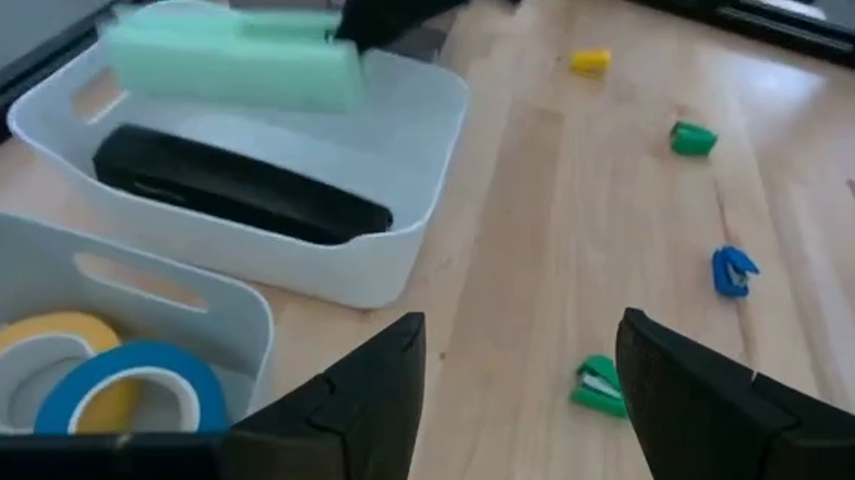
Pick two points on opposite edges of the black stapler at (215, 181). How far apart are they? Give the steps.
Real span ≈ 14.5 cm
Endpoints: (97, 149), (388, 229)
Span in pixels = √((388 - 97)² + (229 - 149)²) = 302 px
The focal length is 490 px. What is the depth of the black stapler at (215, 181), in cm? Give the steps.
Distance from the camera = focal length · real span / span in pixels = 490 · 14.5 / 302 = 23.5 cm
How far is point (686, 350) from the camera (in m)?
0.084
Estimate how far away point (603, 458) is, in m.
0.251
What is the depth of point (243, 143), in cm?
33.6
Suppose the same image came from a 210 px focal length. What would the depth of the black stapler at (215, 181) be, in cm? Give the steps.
Distance from the camera = focal length · real span / span in pixels = 210 · 14.5 / 302 = 10.1 cm
